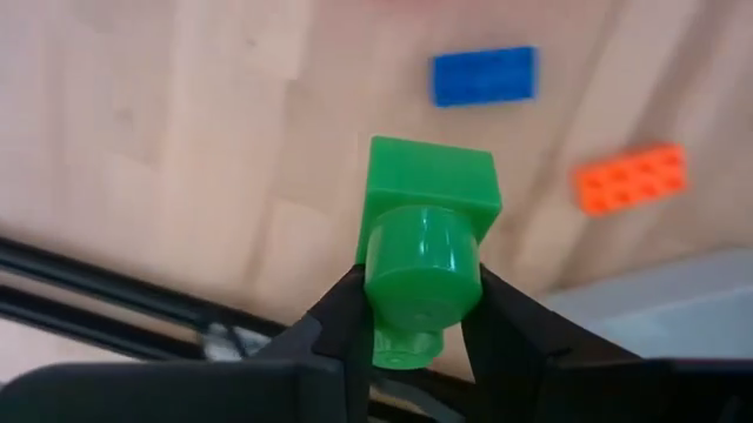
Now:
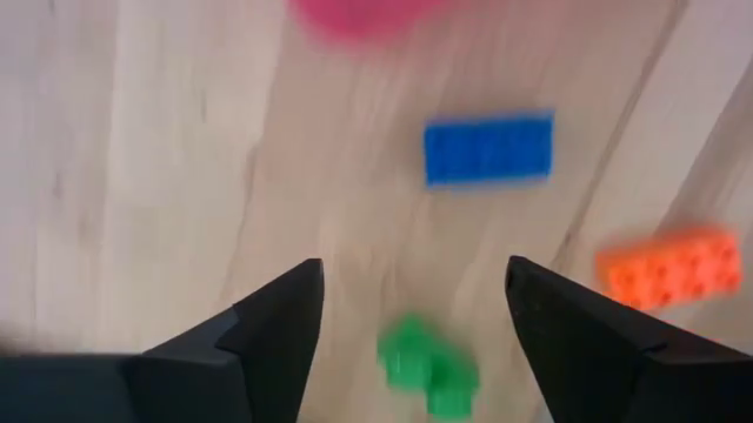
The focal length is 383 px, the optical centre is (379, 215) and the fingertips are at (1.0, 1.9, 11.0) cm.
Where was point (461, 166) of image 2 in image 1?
[463, 89]
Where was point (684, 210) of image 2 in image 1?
[642, 128]
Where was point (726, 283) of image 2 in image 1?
[672, 185]
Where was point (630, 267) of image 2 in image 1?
[597, 175]
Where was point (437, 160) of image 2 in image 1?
[443, 85]
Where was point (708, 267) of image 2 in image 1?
[660, 173]
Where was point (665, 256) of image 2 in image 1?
[626, 166]
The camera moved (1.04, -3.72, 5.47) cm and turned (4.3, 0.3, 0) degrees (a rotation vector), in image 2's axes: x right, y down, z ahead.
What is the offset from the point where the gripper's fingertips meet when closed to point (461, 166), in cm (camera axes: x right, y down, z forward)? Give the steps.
In image 1: (463, 89)
Lens distortion: small
Without the rotation = (463, 89) rotated by (-4.3, -0.3, 0) degrees = (459, 120)
Shift in y = 120 − 166 = -46 px
Pixels from centre = 120 − 215 = -95 px
Depth = (focal length × move down − pixels from centre × move ahead) ÷ shift = (383 × (-3.72) − (-95) × 5.47) ÷ (-46) = (-1424.76 − (-519.65)) ÷ (-46) = -905.11 ÷ (-46) = 19.7 cm
Right of the camera = (x − centre x) × depth ÷ focal length = (461 − 379) × 19.7 ÷ 383 = 4.2 cm
Down from the camera = (y − centre y) × depth ÷ focal length = (166 − 215) × 19.7 ÷ 383 = -2.5 cm
Offset = (right, down, depth) − fingertips = (4.2, -2.5, 19.7) − (1.0, 1.9, 11.0) = (3.2, -4.4, 8.7) cm
Would the fingertips close on that exact spot? no
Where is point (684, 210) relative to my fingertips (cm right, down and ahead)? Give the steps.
In image 1: (642, 128)
Lens distortion: small
Without the rotation = (642, 128) rotated by (-4.3, -0.3, 0) degrees = (635, 158)
Shift in y = 158 − 210 = -52 px
Pixels from centre = 158 − 215 = -57 px
Depth = (focal length × move down − pixels from centre × move ahead) ÷ shift = (383 × (-3.72) − (-57) × 5.47) ÷ (-52) = (-1424.76 − (-311.79)) ÷ (-52) = -1112.97 ÷ (-52) = 21.4 cm
Right of the camera ≈ 17.3 cm
Down from the camera ≈ -0.2 cm
Offset = (right, down, depth) − fingertips = (17.3, -0.2, 21.4) − (1.0, 1.9, 11.0) = (16.3, -2.1, 10.4) cm
Would the fingertips close on that exact spot? no
